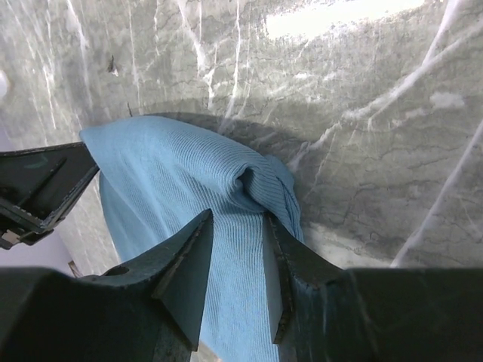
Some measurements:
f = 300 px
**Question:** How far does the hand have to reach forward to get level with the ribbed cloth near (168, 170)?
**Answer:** 26 millimeters.

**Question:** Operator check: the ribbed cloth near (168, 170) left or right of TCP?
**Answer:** Left.

